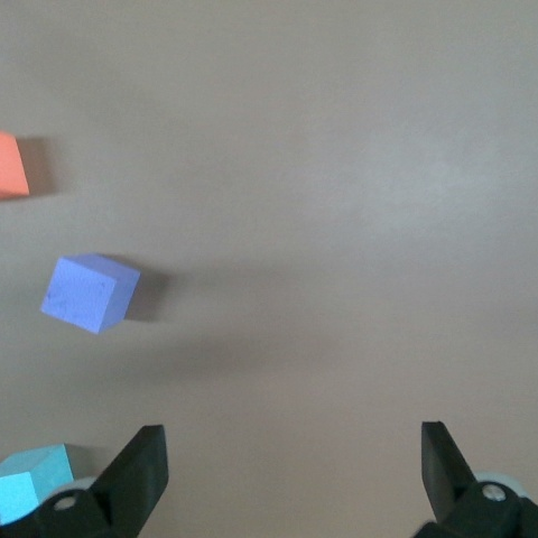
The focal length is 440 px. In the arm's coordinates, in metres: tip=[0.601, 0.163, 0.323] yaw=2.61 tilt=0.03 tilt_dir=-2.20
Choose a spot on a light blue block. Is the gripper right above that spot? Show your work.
Light blue block: at (24, 479)
Going straight down, the gripper lands at: (311, 297)
Gap right in the picture ≈ -0.293 m
Gap up in the picture ≈ -0.170 m
Picture right, in the arm's axes = (cos(yaw), sin(yaw)) = (cos(2.61), sin(2.61)) = (-0.862, 0.507)
Picture up, in the arm's axes = (-sin(yaw), cos(yaw)) = (-0.507, -0.862)
Move = gap right × picture right + gap up × picture up = -0.293 × (-0.862, 0.507) + (-0.170) × (-0.507, -0.862) = (0.339, -0.002) m
Goal = tip + move = (0.601, 0.163) + (0.339, -0.002) = (0.940, 0.161) m
Distance to move = √(0.339² + (-0.002)²) = 0.339 m
Lined up (within 0.02 m)? 0.339 ≥ 0.02, so no
